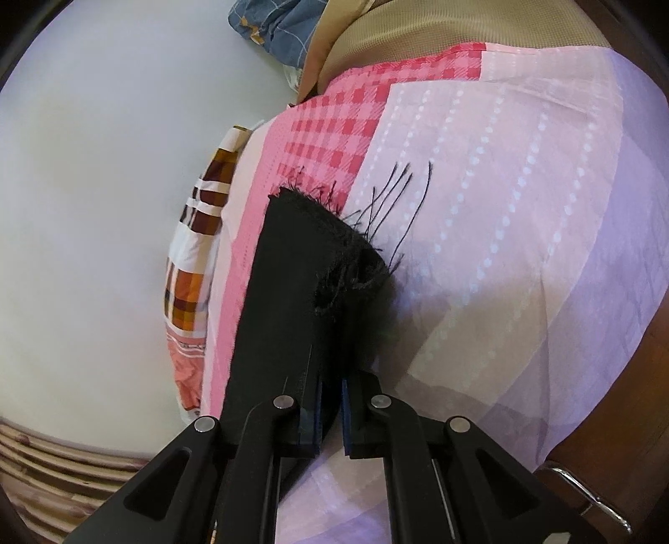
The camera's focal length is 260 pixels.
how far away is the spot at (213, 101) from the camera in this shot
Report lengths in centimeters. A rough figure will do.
52 centimeters
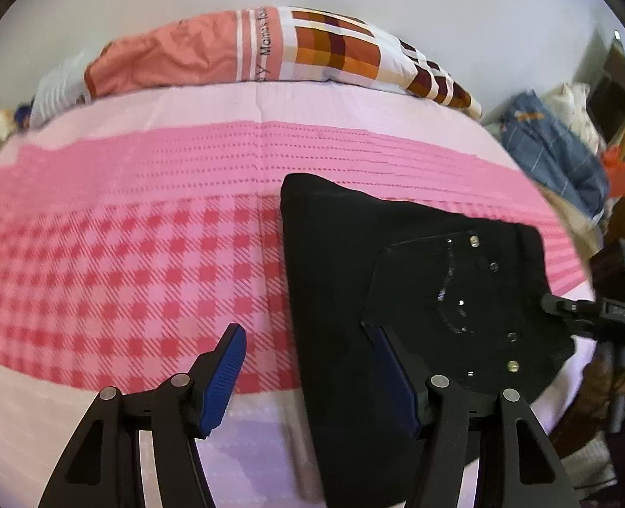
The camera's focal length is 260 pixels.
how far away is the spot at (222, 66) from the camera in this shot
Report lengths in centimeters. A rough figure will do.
33 centimeters
